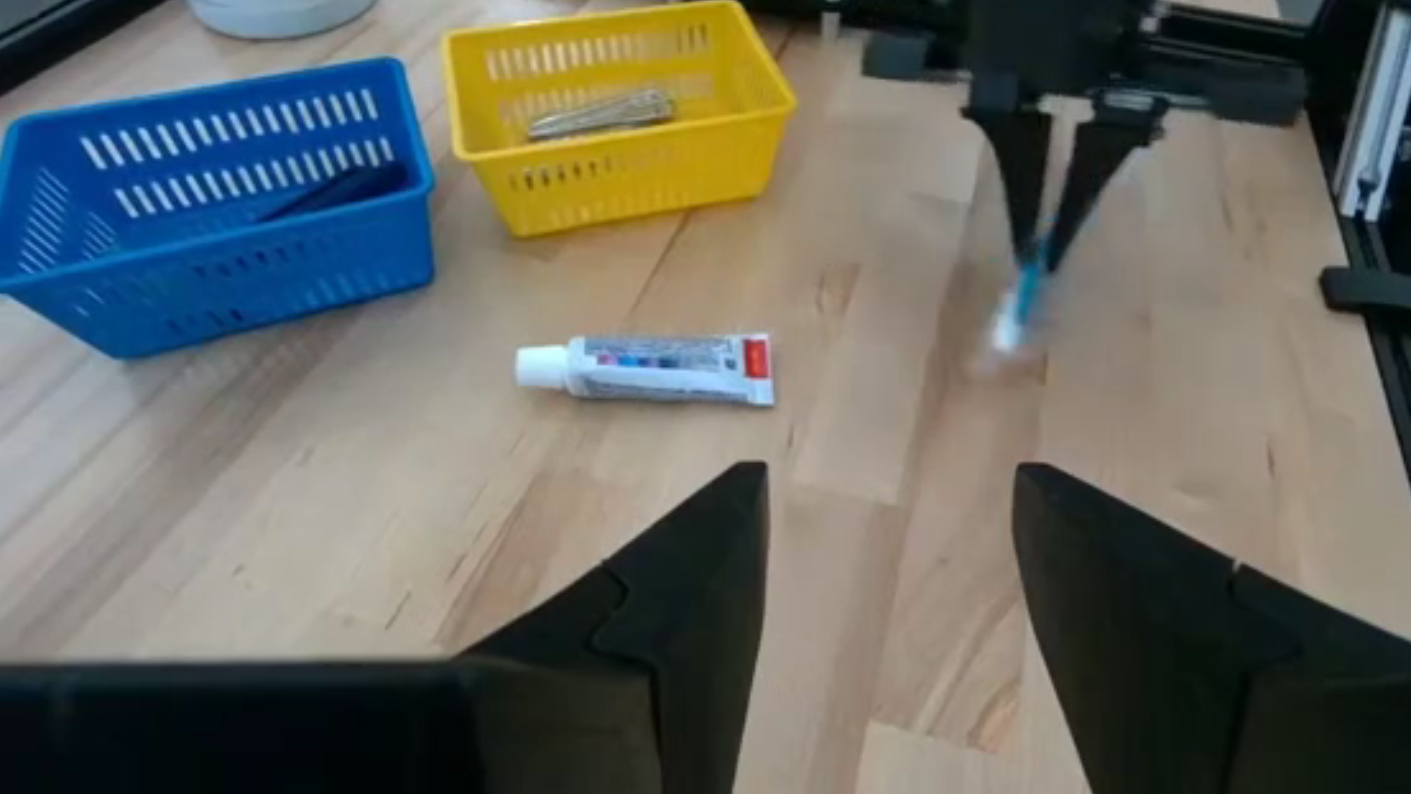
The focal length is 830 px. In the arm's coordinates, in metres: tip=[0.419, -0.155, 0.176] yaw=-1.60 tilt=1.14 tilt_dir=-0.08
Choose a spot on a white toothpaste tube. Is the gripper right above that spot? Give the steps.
White toothpaste tube: at (687, 368)
Going straight down, the gripper lands: below the image
Error right in the image ≈ -0.049 m
Error up in the image ≈ 0.168 m
Image right, in the arm's axes = (cos(yaw), sin(yaw)) = (cos(-1.60), sin(-1.60)) = (-0.029, -1.000)
Image up, in the arm's axes = (-sin(yaw), cos(yaw)) = (1.000, -0.029)
Move = error right * image right + error up * image up = -0.049 * (-0.029, -1.000) + 0.168 * (1.000, -0.029) = (0.169, 0.044) m
Goal = tip + move = (0.419, -0.155) + (0.169, 0.044) = (0.588, -0.111) m
Length of the move = sqrt(0.169^2 + 0.044^2) = 0.175 m
Lined up (within 0.02 m)? 0.175 >= 0.02, so no
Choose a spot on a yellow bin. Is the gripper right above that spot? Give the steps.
Yellow bin: at (526, 70)
Going straight down, the gripper lands: below the image
Error right in the image ≈ -0.153 m
Error up in the image ≈ 0.345 m
Image right, in the arm's axes = (cos(yaw), sin(yaw)) = (cos(-1.60), sin(-1.60)) = (-0.029, -1.000)
Image up, in the arm's axes = (-sin(yaw), cos(yaw)) = (1.000, -0.029)
Move = error right * image right + error up * image up = -0.153 * (-0.029, -1.000) + 0.345 * (1.000, -0.029) = (0.349, 0.143) m
Goal = tip + move = (0.419, -0.155) + (0.349, 0.143) = (0.768, -0.012) m
Length of the move = sqrt(0.349^2 + 0.143^2) = 0.377 m
Lined up (within 0.02 m)? 0.377 >= 0.02, so no
